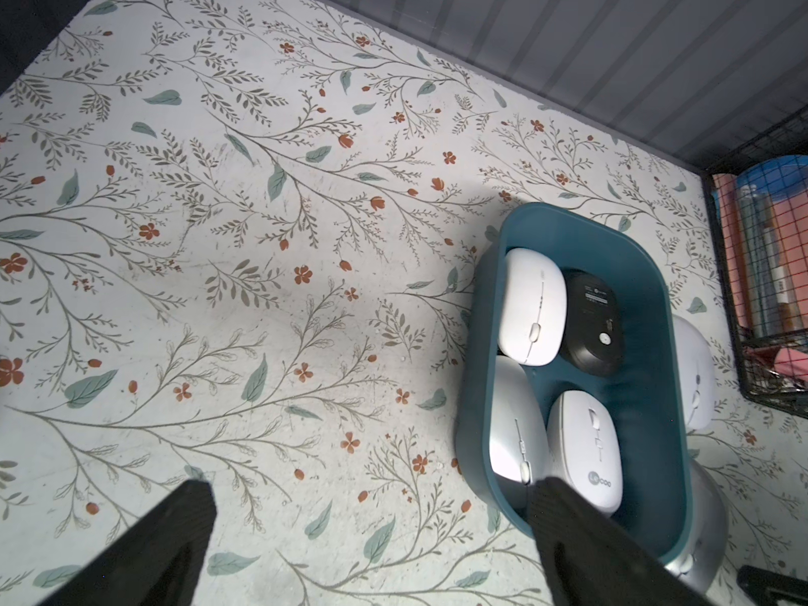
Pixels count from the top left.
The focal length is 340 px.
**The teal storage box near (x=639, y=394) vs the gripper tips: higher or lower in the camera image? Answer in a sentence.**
In the camera image, the teal storage box near (x=639, y=394) appears higher than the gripper tips.

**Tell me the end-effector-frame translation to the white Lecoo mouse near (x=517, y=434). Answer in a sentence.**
It's 4.6 inches to the right, 4.6 inches down and 5.1 inches forward.

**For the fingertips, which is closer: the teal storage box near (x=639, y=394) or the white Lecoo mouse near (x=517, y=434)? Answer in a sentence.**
Given the teal storage box and the white Lecoo mouse near (x=517, y=434), the closer one to the gripper is the white Lecoo mouse.

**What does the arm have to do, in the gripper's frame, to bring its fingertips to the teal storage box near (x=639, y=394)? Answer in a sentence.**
You'd move 9.2 inches to the right, 4.3 inches down and 6.5 inches forward.

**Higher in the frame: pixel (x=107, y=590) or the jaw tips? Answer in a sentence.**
The jaw tips are higher in the frame.

